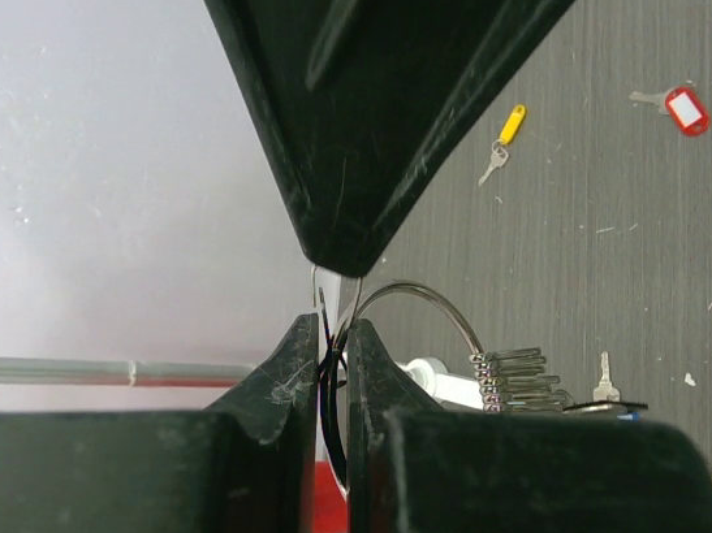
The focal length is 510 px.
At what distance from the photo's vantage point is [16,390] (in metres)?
0.58

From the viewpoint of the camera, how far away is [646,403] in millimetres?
449

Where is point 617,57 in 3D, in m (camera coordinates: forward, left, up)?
(0.514, -0.261, 0.208)

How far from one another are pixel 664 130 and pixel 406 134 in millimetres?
486

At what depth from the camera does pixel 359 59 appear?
7.1 cm

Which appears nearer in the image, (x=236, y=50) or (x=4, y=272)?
(x=236, y=50)

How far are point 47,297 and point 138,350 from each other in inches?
5.17

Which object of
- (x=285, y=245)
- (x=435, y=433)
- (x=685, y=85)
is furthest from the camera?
(x=285, y=245)

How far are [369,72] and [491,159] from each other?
1.905ft

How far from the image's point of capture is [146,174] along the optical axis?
0.68 meters

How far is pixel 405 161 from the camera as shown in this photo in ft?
0.27

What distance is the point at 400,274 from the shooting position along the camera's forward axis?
28.42 inches

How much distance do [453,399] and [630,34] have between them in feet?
1.38

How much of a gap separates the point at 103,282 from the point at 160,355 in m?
0.12

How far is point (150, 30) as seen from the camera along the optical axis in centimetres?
68.7

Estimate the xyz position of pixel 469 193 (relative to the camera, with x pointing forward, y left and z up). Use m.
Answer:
(0.643, -0.141, 0.092)

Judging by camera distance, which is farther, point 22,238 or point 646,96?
point 22,238

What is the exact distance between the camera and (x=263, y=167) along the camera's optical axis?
78.8cm

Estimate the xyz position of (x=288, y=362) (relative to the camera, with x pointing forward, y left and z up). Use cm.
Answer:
(10.4, 1.4, -2.0)

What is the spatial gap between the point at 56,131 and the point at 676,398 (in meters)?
0.72

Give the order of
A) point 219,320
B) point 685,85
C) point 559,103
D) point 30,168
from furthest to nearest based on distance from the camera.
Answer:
point 219,320, point 30,168, point 559,103, point 685,85

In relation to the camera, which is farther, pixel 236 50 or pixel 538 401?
pixel 538 401

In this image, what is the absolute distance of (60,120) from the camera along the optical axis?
24.34 inches
